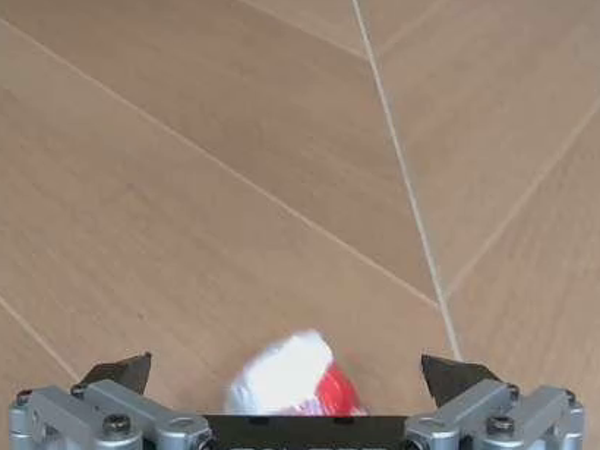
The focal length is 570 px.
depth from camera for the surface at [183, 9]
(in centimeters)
around 45.3 cm
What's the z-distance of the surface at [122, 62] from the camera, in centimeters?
around 41.0 cm
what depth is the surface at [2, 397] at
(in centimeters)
around 25.4 cm
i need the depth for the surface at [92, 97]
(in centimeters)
around 38.7 cm
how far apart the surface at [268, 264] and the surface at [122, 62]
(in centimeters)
around 20.7 cm
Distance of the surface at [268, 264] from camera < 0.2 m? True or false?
false
